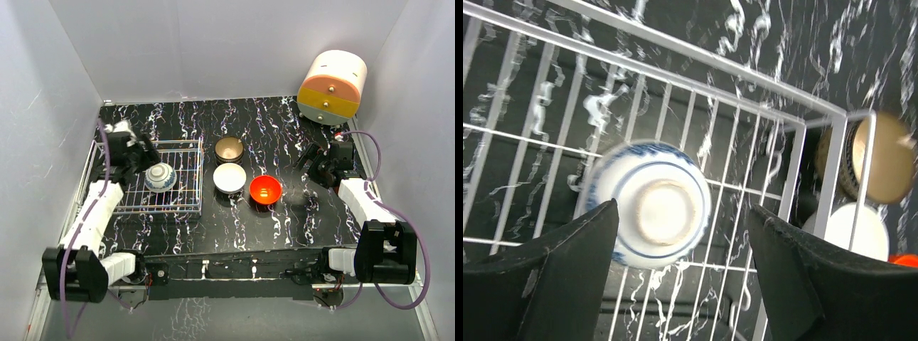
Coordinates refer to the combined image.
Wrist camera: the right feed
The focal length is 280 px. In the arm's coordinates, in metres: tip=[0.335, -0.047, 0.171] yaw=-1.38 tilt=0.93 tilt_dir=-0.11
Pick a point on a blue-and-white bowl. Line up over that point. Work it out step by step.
Blue-and-white bowl: at (655, 206)
Spot straight below the gripper: (655, 199)
Offset right in the picture ~ 0.000 m
Offset up in the picture ~ -0.005 m
Picture right, in the arm's axes = (cos(yaw), sin(yaw)) = (cos(-1.38), sin(-1.38)) = (0.190, -0.982)
Picture up, in the arm's axes = (-sin(yaw), cos(yaw)) = (0.982, 0.190)
Move = offset right * picture right + offset up * picture up = 0.000 * (0.190, -0.982) + (-0.005) * (0.982, 0.190) = (-0.005, -0.001) m
Goal = tip + move = (0.335, -0.047) + (-0.005, -0.001) = (0.330, -0.048) m
Length of the move = sqrt((-0.005)**2 + (-0.001)**2) = 0.005 m
Lined up before moving (within 0.02 m)? 0.005 < 0.02, so yes
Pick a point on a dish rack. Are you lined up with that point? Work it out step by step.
Dish rack: at (747, 106)
Spot straight below the gripper: (655, 199)
Offset right in the picture ~ 0.116 m
Offset up in the picture ~ 0.089 m
Picture right, in the arm's axes = (cos(yaw), sin(yaw)) = (cos(-1.38), sin(-1.38)) = (0.190, -0.982)
Picture up, in the arm's axes = (-sin(yaw), cos(yaw)) = (0.982, 0.190)
Move = offset right * picture right + offset up * picture up = 0.116 * (0.190, -0.982) + 0.089 * (0.982, 0.190) = (0.109, -0.097) m
Goal = tip + move = (0.335, -0.047) + (0.109, -0.097) = (0.444, -0.144) m
Length of the move = sqrt(0.109**2 + (-0.097)**2) = 0.146 m
Lined up (within 0.02 m)? 0.146 >= 0.02, so no
